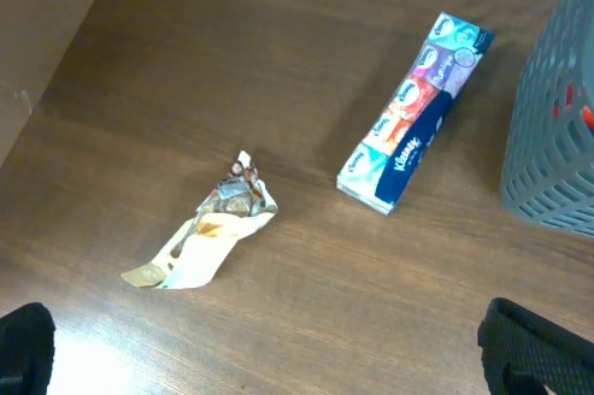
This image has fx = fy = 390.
> Would you say the basket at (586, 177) is left or right of the gripper?
(1) right (2) left
1
> Can you tell how far the basket is from the camera?
(1) 287 mm (2) 151 mm
1
